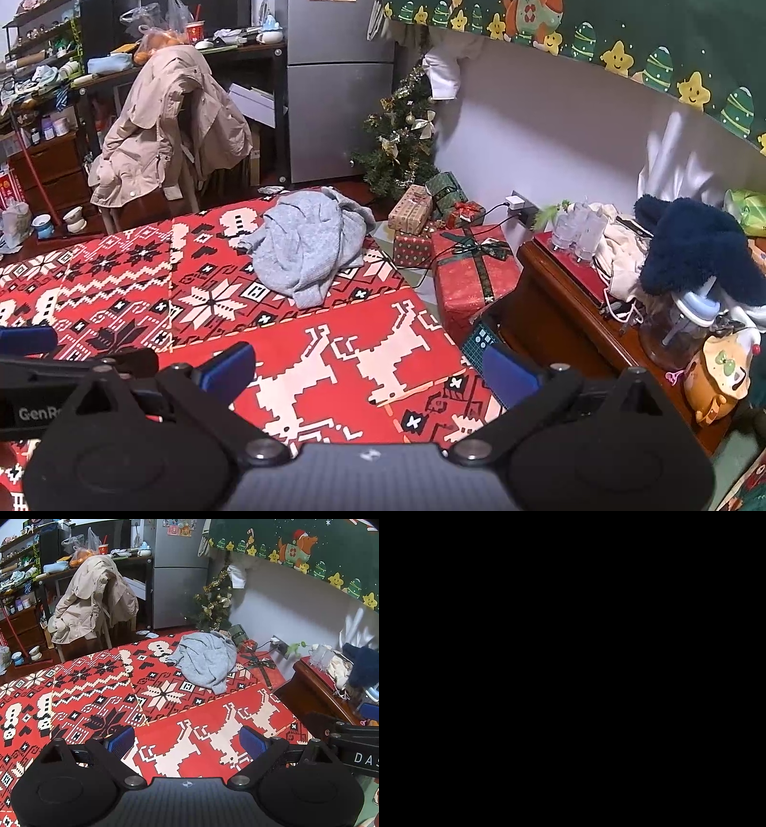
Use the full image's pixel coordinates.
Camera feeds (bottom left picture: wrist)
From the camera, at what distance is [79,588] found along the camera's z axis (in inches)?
30.42

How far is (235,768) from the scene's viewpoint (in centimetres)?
29.1

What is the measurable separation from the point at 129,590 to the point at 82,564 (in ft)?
1.23

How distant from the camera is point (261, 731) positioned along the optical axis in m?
0.36

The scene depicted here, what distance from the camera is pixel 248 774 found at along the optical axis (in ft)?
0.20

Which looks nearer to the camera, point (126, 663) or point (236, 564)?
point (126, 663)

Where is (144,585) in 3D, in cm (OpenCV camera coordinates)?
(-39.5, -78.2, 143.5)

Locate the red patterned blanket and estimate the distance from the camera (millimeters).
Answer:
(91,690), 410 millimeters

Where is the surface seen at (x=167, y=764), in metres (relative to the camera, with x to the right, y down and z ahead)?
(-0.039, 0.161, 0.291)

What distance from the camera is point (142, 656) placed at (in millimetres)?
534

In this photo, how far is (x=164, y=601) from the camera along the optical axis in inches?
60.63

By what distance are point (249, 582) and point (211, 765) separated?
4.270 feet

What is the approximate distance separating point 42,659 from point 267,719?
6.028 feet

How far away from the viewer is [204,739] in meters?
0.34

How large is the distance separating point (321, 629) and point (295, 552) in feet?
1.43

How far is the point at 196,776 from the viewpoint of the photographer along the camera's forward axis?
0.907 ft

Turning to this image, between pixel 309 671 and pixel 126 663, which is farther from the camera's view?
pixel 309 671

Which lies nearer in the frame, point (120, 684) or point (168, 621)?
point (120, 684)
